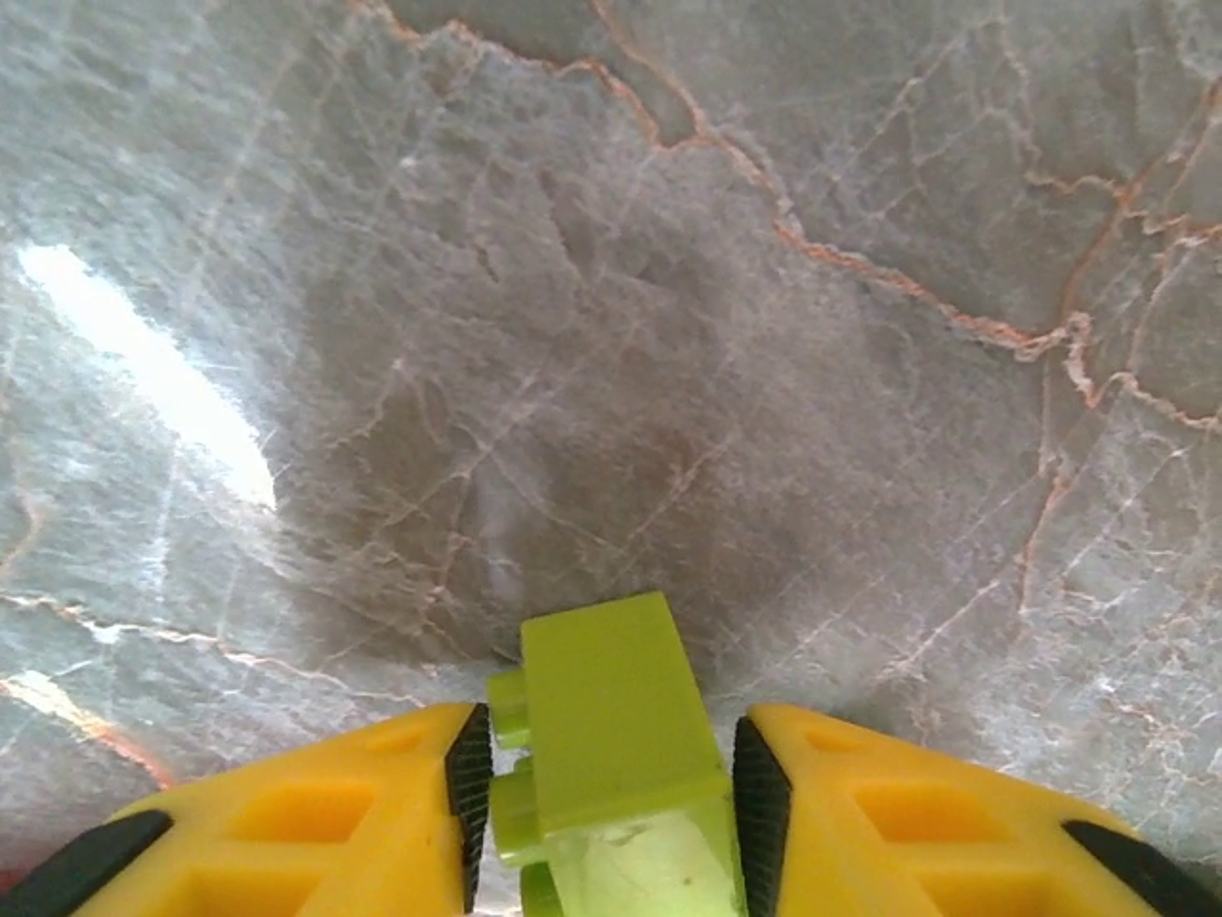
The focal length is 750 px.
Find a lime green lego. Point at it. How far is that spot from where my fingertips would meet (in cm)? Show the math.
Where the fingertips would meet: pixel (611, 738), depth ≈ 9.4 cm
Lime green lego: pixel (613, 820), depth ≈ 7.9 cm
Ahead = object depth − fingertip depth = 7.9 − 9.4 = -1.5 cm
Right of the fingertips ≈ 0.0 cm
Down from the fingertips ≈ 0.3 cm
Distance = √(ahead² + right² + down²) = √((-1.5)² + 0.0² + 0.3²) = 1.5 cm
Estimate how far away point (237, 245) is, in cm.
7.2
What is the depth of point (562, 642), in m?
0.095
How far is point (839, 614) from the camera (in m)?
0.107
